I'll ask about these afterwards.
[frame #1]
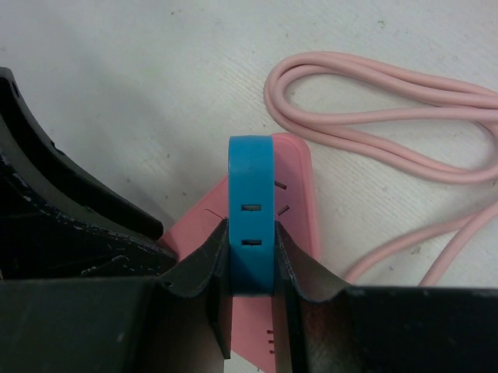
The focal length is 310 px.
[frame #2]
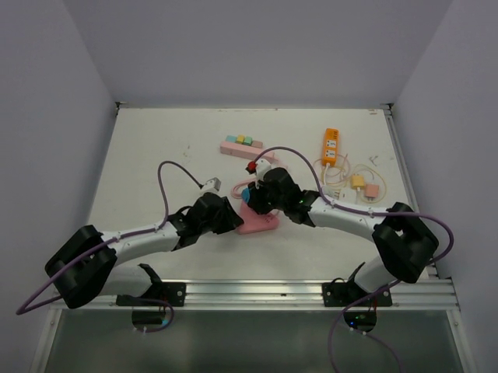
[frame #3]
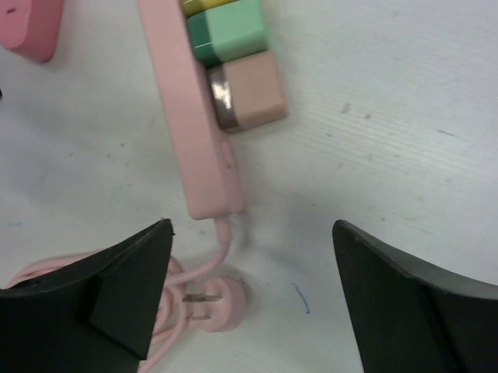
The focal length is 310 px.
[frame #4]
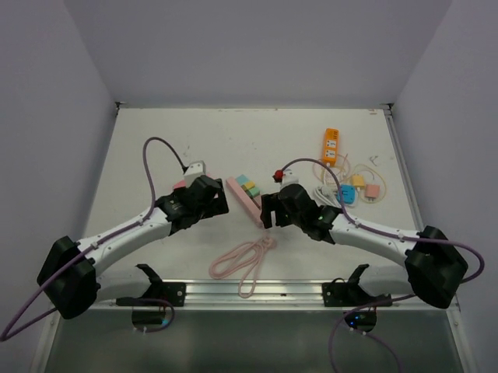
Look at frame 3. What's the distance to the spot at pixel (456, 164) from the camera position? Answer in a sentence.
Along the camera's viewing axis, the spot at pixel (456, 164) is 18.9 centimetres out.
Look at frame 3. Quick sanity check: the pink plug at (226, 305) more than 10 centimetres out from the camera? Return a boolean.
True
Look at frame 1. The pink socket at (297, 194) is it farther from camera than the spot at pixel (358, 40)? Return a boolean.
False
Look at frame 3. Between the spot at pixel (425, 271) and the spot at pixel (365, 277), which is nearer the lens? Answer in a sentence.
Between the spot at pixel (365, 277) and the spot at pixel (425, 271), the one more in the foreground is the spot at pixel (425, 271).
